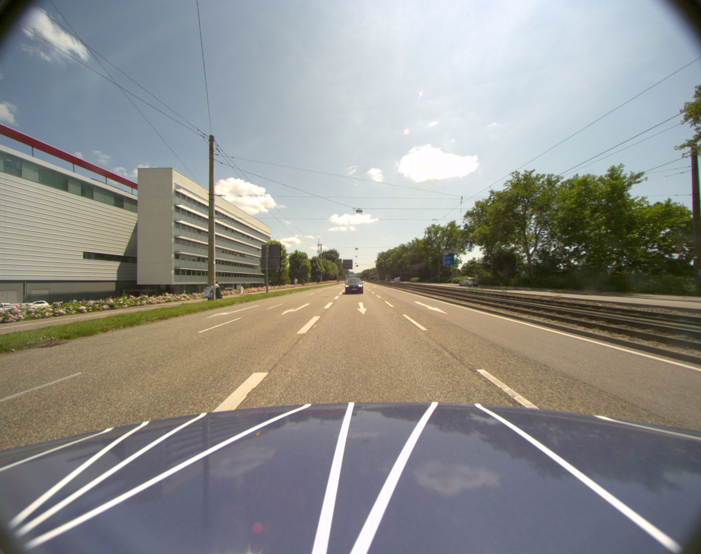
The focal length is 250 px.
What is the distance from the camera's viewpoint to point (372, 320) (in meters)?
9.57

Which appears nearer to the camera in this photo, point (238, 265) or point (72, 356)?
point (72, 356)

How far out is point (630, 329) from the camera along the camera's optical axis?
7518 mm

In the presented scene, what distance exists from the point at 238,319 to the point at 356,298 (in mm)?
10597

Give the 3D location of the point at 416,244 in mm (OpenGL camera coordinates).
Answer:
(18722, 10229, -70994)

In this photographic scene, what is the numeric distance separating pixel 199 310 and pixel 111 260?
207ft

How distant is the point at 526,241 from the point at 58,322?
152 feet

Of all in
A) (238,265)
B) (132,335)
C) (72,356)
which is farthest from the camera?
(238,265)

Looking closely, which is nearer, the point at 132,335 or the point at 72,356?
the point at 72,356

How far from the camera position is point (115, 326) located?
349 inches

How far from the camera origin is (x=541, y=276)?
3376cm

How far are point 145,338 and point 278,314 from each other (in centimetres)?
521

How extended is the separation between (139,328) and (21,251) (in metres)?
57.1

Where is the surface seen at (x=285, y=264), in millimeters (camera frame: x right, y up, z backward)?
(-10933, 2490, -40585)

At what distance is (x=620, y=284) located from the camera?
75.4ft

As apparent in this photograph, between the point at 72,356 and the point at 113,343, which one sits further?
the point at 113,343

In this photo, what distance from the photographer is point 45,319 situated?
10.6 m

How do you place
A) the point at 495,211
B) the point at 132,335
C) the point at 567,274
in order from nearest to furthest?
1. the point at 132,335
2. the point at 567,274
3. the point at 495,211

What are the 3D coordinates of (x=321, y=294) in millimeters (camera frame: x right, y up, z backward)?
(-3365, -1571, -27000)

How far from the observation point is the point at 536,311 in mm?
11465

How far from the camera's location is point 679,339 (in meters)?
6.47

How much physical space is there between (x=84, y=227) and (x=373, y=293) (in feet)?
207

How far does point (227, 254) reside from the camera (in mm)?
73695
